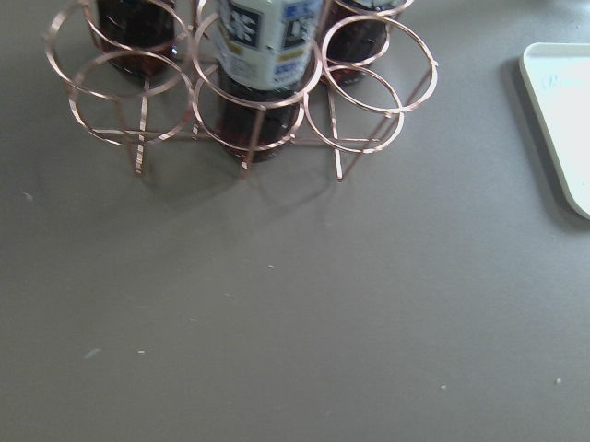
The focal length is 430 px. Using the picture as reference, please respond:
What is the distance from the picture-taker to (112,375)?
1.018ft

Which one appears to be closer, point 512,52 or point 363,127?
point 363,127

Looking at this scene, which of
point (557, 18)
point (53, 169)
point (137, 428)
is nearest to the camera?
point (137, 428)

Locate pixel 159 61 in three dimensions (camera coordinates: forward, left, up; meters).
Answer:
(0.383, 0.122, 0.145)

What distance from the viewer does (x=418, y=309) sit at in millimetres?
376

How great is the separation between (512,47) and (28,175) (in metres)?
0.529

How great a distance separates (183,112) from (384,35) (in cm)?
19.5

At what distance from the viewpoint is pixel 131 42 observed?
358 mm

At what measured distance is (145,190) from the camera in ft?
1.181

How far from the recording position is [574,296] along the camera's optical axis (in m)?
0.413

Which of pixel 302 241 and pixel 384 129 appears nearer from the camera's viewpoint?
pixel 302 241

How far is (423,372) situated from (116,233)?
277 millimetres

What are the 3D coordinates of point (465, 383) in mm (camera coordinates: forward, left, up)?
(363, -144, -136)

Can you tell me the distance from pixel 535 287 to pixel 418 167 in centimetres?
15.9

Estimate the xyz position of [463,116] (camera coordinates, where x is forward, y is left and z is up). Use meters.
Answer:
(0.458, -0.179, 0.115)

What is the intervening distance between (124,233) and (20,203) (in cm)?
8.3

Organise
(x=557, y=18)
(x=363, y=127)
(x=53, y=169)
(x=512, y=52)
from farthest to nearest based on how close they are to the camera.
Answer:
(x=557, y=18)
(x=512, y=52)
(x=363, y=127)
(x=53, y=169)

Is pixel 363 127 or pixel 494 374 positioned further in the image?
pixel 363 127

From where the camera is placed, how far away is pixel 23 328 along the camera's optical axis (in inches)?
12.15

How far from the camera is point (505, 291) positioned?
399mm

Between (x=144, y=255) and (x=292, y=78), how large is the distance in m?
0.179

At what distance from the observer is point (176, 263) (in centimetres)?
34.5

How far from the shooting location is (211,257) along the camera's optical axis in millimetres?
353
